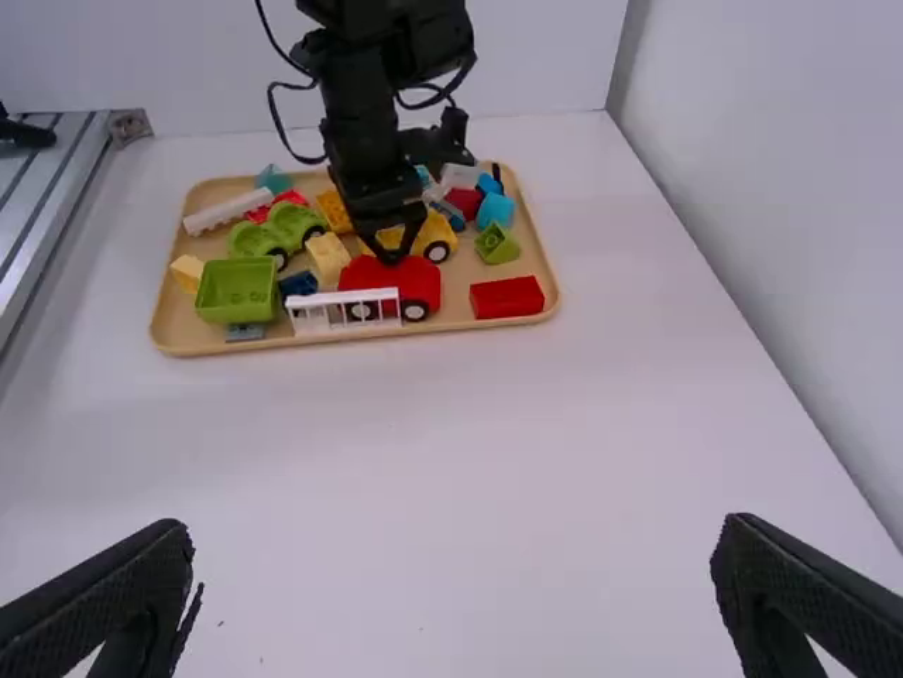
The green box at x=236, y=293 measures 2.5 inches across.
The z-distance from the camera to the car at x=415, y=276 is 20.4 inches.
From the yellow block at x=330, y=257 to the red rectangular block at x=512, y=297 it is 7.2 inches.
